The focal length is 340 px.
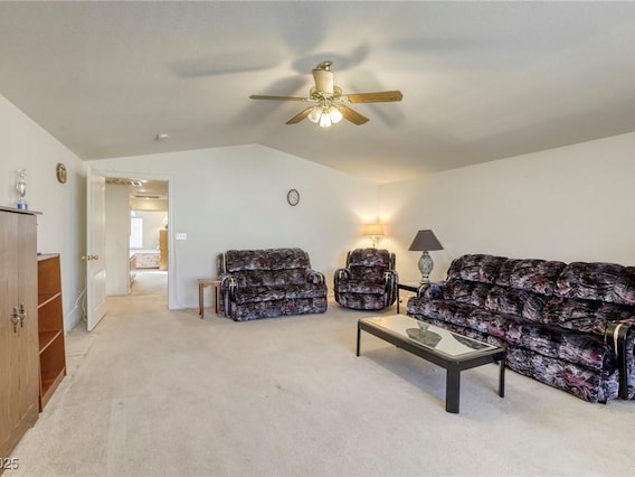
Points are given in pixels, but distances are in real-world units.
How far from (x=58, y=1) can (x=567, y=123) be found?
3921 millimetres

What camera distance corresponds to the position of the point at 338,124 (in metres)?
4.14

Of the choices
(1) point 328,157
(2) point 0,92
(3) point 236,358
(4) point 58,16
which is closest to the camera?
(4) point 58,16

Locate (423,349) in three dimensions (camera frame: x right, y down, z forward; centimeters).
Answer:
(80, 85, 260)

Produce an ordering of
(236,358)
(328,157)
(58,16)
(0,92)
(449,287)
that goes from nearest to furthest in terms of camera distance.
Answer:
1. (58,16)
2. (0,92)
3. (236,358)
4. (449,287)
5. (328,157)

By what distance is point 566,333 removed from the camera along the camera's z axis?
2.77 metres

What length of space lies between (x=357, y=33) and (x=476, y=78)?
1123mm

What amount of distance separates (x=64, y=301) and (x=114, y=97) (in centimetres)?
249

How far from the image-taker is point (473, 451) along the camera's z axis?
1.94 meters

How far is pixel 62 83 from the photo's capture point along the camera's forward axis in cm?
242

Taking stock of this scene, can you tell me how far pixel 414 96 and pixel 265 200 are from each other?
325cm

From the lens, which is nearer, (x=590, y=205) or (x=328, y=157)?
(x=590, y=205)

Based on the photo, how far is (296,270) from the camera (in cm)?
538

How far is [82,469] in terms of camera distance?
68.8 inches

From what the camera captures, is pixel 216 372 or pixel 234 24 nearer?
pixel 234 24

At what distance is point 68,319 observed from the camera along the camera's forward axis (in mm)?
4060

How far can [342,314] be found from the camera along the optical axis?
499 cm

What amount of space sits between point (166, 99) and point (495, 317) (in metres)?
3.62

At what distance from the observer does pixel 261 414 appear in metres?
2.29

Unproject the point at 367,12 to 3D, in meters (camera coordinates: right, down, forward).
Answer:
(0.29, -1.30, 1.98)

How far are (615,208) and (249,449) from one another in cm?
388

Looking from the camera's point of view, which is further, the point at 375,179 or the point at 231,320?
the point at 375,179

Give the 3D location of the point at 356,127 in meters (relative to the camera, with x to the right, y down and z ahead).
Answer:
(0.46, -1.33, 4.08)
